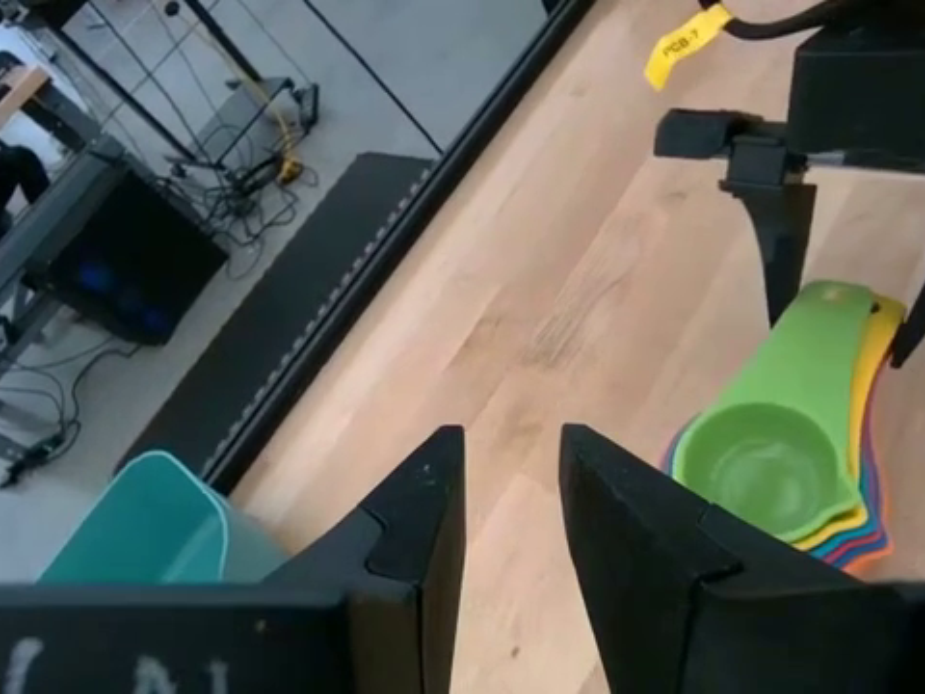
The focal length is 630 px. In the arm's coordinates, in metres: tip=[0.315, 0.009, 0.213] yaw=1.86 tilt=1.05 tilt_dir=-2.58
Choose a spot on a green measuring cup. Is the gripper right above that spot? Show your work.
Green measuring cup: pixel (764, 444)
Spot straight below the gripper: (700, 678)
Error right in the image: about 0.051 m
Error up in the image: about 0.078 m
Image right, in the arm's axes = (cos(yaw), sin(yaw)) = (cos(1.86), sin(1.86)) = (-0.285, 0.958)
Image up, in the arm's axes = (-sin(yaw), cos(yaw)) = (-0.958, -0.285)
Move = error right * image right + error up * image up = 0.051 * (-0.285, 0.958) + 0.078 * (-0.958, -0.285) = (-0.089, 0.027) m
Goal = tip + move = (0.315, 0.009) + (-0.089, 0.027) = (0.226, 0.036) m
Distance to move = sqrt((-0.089)^2 + 0.027^2) = 0.093 m
Lined up (within 0.02 m)? 0.093 >= 0.02, so no
